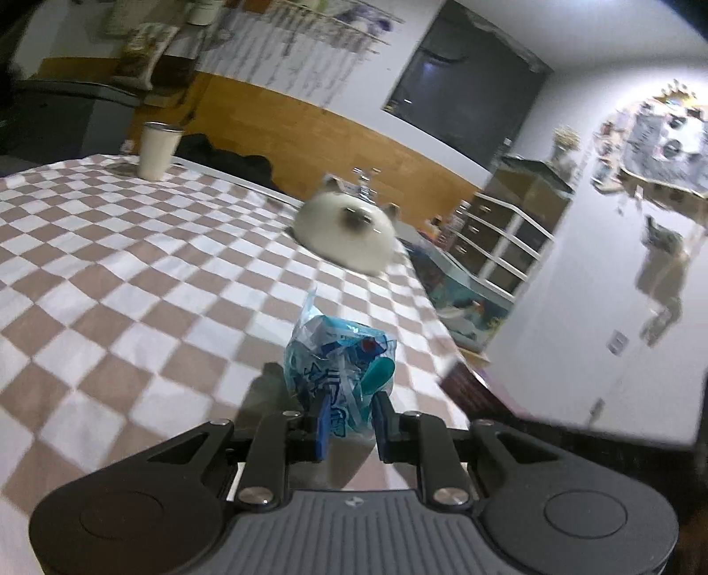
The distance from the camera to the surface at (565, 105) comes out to 1051 millimeters.
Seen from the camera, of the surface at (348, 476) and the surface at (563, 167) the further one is the surface at (563, 167).
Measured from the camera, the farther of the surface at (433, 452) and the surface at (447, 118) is the surface at (447, 118).
